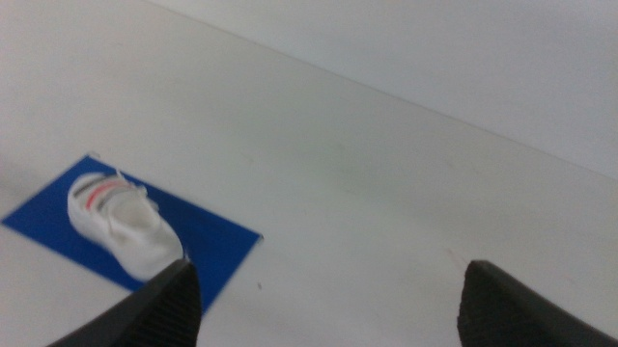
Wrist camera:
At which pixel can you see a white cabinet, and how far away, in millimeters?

I don't see any white cabinet in this image.

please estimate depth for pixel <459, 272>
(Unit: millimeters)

409 mm

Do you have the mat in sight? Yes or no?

yes

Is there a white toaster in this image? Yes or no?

no

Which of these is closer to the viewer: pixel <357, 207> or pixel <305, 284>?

pixel <305, 284>

